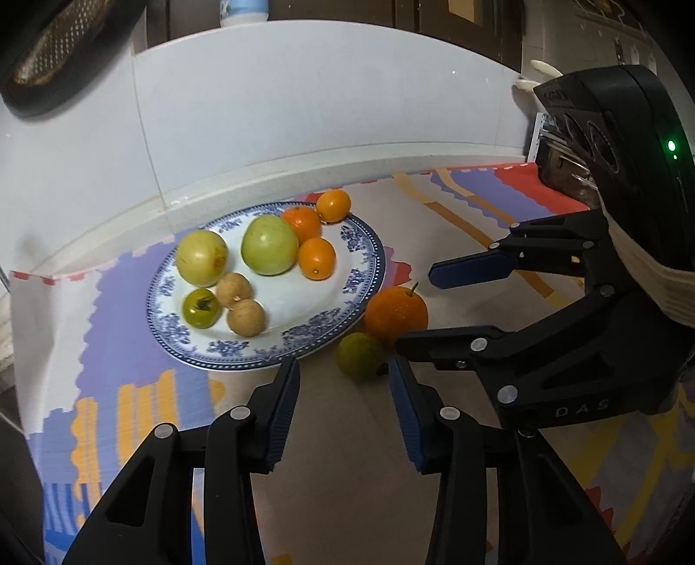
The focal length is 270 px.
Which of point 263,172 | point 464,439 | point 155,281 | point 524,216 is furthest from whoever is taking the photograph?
point 524,216

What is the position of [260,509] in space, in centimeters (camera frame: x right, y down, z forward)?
(-4.3, 11.0, 10.0)

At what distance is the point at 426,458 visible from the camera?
0.063m

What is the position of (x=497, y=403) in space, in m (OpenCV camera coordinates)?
(0.049, 0.034, 0.070)

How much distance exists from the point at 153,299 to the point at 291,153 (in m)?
0.233

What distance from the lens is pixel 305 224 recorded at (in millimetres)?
238

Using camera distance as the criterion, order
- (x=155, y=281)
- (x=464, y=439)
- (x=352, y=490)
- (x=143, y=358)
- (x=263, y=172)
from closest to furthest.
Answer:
(x=464, y=439)
(x=352, y=490)
(x=143, y=358)
(x=155, y=281)
(x=263, y=172)

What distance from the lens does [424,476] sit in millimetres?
112

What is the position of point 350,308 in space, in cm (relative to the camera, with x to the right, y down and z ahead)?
(0.4, 0.9, 18.2)

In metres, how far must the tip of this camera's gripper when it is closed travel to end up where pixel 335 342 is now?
0.046

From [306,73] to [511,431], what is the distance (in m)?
0.359

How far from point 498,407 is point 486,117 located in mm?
527

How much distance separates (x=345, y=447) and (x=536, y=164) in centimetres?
66.6

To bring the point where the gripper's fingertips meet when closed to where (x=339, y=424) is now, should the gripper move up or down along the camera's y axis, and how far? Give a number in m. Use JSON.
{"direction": "down", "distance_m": 0.037}

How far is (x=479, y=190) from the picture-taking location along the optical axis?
36.8 cm

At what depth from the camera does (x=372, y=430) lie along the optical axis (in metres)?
0.134

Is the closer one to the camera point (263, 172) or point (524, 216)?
point (263, 172)

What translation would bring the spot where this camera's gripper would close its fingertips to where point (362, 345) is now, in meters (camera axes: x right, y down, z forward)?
(0.010, -0.007, 0.018)

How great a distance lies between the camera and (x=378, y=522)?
9.6 centimetres

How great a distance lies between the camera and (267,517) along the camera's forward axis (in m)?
0.097

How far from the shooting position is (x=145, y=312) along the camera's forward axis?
19.7 cm

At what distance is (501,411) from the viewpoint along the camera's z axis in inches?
2.69

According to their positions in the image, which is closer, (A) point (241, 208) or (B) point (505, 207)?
(A) point (241, 208)

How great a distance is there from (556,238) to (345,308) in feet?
0.480

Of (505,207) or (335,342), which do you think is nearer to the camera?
(335,342)

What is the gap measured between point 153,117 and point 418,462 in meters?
0.353

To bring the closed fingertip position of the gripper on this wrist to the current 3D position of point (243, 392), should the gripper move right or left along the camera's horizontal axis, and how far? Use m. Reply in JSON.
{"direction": "left", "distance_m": 0.062}
